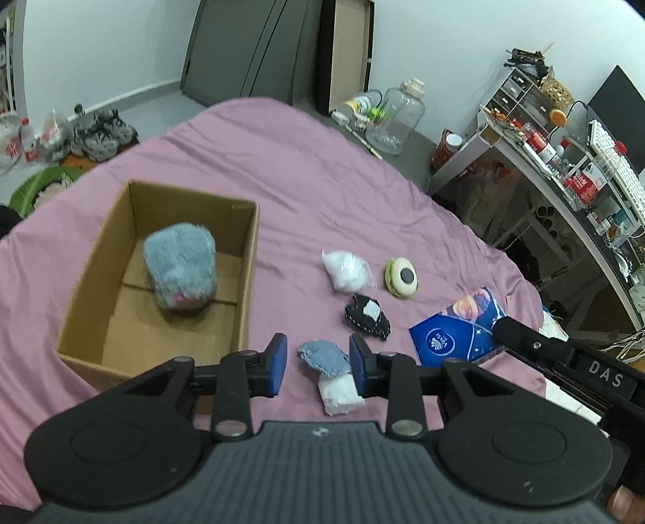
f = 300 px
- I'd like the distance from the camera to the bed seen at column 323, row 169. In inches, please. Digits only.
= 21.7
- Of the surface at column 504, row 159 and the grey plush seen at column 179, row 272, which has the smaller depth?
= grey plush seen at column 179, row 272
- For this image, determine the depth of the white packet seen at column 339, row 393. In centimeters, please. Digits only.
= 28.3
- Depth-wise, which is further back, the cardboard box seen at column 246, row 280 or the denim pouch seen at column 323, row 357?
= denim pouch
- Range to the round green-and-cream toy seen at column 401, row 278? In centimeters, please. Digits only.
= 42.7
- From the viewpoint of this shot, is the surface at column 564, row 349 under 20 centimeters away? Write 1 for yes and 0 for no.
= 1
